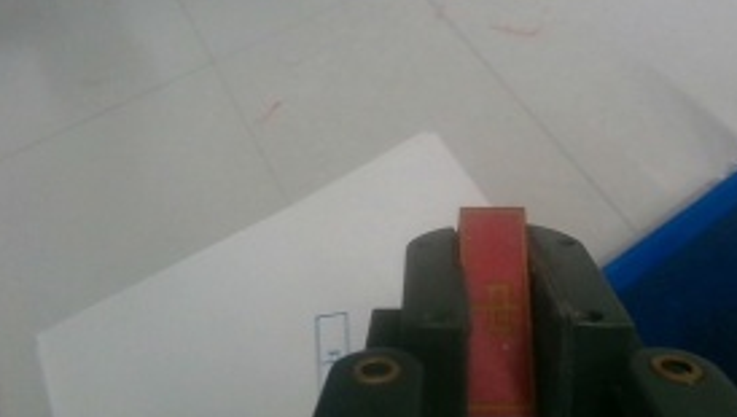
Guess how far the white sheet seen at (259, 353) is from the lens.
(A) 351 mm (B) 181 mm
(B)

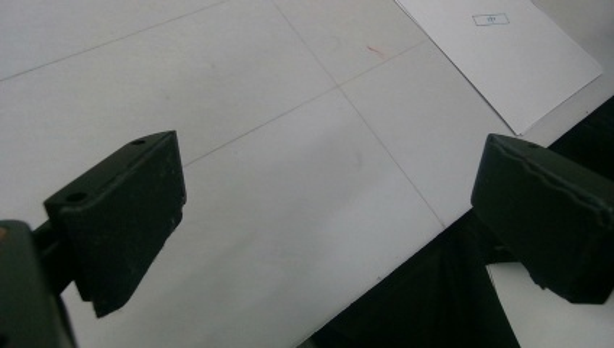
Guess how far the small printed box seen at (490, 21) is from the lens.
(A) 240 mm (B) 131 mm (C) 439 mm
(A)

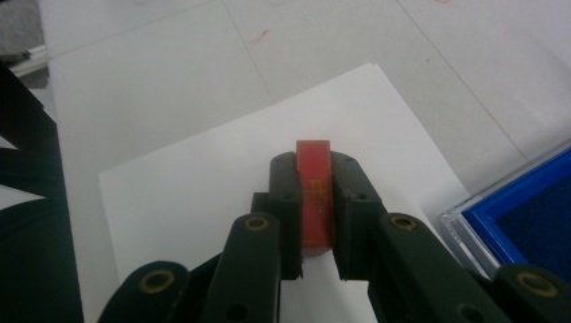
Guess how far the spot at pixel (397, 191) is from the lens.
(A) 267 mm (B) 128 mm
(B)

